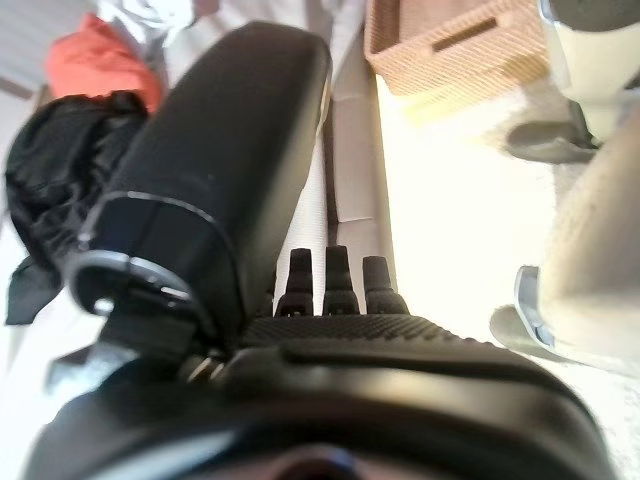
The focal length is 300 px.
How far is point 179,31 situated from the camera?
46.2 cm

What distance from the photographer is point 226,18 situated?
452 millimetres

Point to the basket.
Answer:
(450, 41)

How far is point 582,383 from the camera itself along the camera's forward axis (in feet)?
1.494

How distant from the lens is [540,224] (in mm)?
548

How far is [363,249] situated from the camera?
428 mm

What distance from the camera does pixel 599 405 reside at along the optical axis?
44.0 cm

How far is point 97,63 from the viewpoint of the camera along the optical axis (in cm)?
41.6
